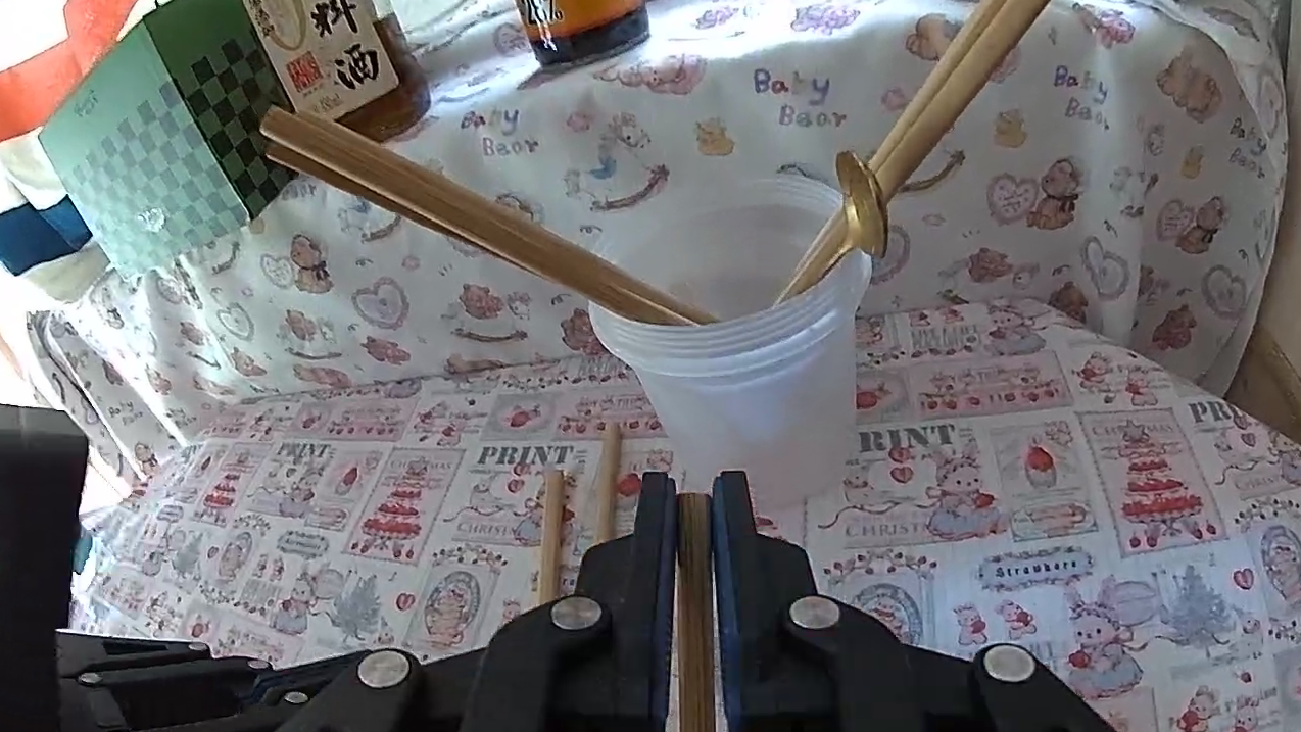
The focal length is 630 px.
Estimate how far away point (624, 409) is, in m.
0.311
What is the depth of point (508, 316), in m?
0.333
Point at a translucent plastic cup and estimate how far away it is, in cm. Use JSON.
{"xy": [756, 394], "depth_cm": 19.8}
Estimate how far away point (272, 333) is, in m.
0.346
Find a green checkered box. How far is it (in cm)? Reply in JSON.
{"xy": [178, 163], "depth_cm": 24.5}
